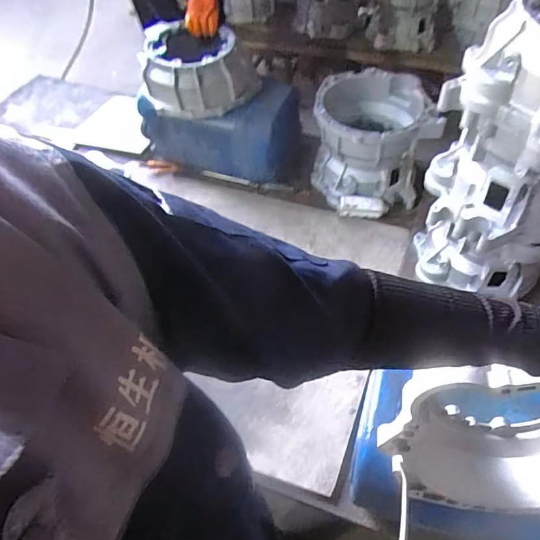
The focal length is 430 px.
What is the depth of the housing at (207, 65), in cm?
126.1
